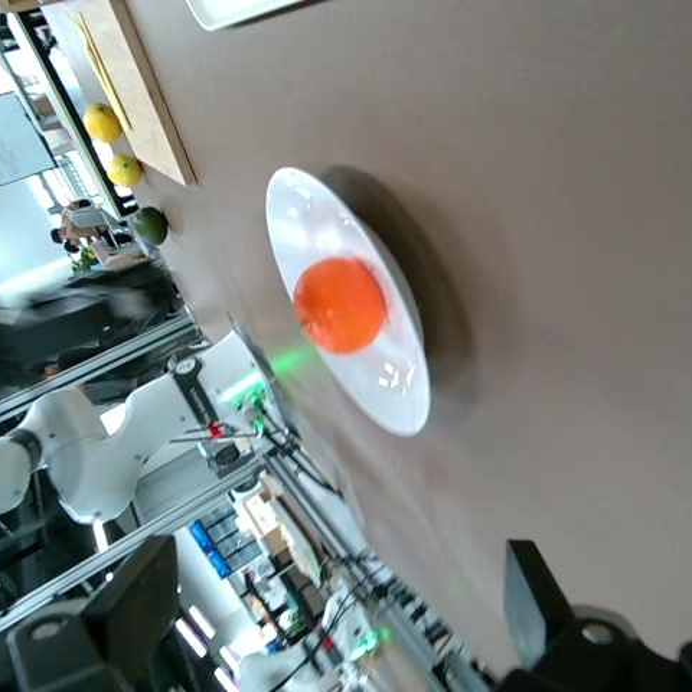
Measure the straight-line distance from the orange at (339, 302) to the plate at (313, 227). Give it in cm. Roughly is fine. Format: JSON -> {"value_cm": 8}
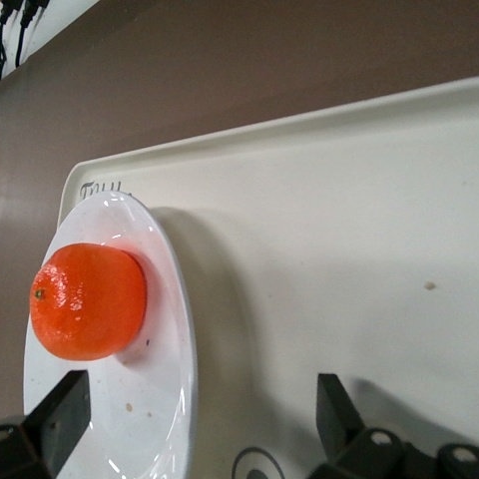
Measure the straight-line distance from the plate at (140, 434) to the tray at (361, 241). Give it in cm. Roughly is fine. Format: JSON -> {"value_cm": 19}
